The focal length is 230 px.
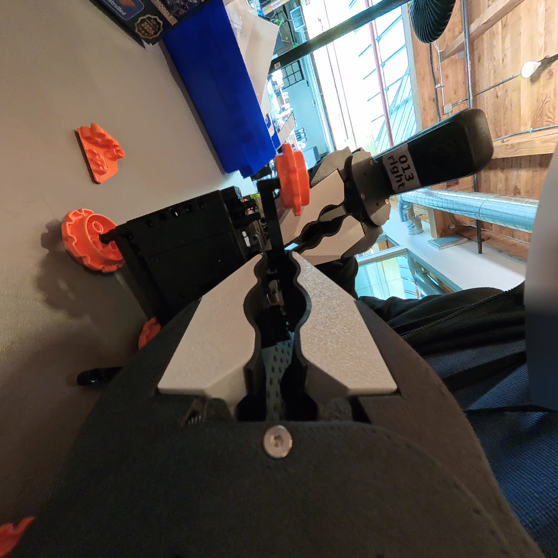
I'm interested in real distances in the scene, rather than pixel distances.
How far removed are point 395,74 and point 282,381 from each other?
5.745m

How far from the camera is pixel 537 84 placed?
227.9cm

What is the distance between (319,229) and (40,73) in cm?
22.4

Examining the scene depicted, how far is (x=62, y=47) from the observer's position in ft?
0.571

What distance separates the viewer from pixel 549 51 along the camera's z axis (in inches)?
82.76

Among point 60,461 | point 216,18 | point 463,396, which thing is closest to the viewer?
point 60,461

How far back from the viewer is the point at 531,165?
8.392 feet

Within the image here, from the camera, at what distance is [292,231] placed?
0.541ft

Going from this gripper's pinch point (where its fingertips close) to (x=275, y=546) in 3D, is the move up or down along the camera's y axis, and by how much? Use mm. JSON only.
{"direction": "down", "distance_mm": 58}

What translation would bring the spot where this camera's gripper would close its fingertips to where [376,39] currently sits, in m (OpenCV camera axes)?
(1.706, -4.178, 3.945)

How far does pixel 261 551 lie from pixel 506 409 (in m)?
0.298

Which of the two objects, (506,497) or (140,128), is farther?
(140,128)

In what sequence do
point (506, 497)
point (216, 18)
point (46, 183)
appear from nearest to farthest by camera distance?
point (46, 183) → point (506, 497) → point (216, 18)

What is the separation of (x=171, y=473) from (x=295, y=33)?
6.592m

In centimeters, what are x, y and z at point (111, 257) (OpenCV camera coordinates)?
(-10.5, -1.3, 14.6)

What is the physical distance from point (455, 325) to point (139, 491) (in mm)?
371

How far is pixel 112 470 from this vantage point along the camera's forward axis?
1.89 inches

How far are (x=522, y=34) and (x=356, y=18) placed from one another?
259.8cm

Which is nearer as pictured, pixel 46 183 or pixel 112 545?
pixel 112 545

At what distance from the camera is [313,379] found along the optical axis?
0.069 meters

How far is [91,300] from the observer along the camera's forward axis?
143mm

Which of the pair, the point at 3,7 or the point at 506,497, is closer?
the point at 3,7

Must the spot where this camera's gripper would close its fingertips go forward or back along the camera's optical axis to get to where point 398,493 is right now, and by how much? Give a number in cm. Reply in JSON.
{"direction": "back", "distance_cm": 10.9}

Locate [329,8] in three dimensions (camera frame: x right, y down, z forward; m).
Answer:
(0.915, -4.899, 4.246)

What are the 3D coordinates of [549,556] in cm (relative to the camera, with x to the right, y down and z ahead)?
(17.4, 17.8, 15.1)

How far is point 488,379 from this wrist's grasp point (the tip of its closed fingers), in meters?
0.287

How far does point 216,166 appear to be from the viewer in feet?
1.342
